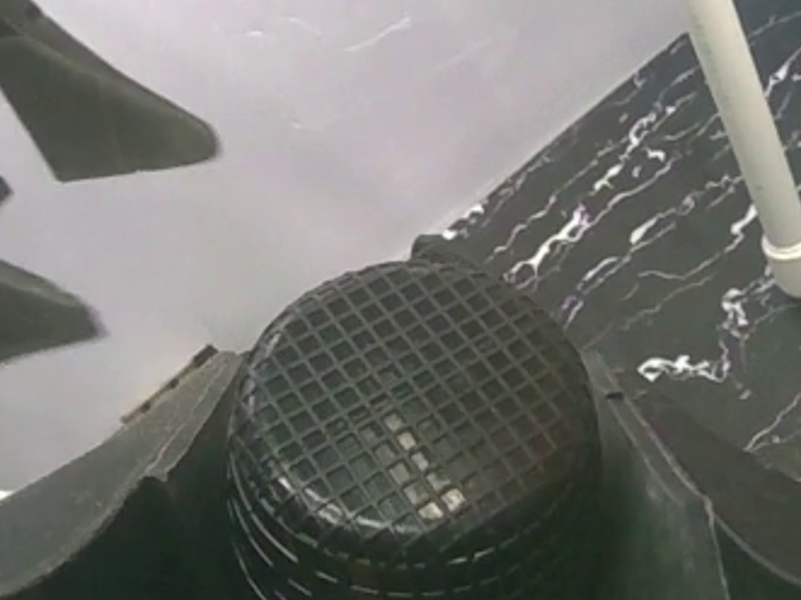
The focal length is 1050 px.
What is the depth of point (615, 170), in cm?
80.9
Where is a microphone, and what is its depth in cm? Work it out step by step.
Pixel: (412, 458)
Opposite edges: (234, 538), (602, 527)
Size in the image = sqrt((602 - 234)^2 + (538 - 527)^2) = 368 px
Actual size ≈ 4.0 cm
Depth = focal length * actual size / size in the image = 1050 * 4.0 / 368 = 11.4 cm
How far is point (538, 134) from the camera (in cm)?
88.9
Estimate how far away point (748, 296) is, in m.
0.667
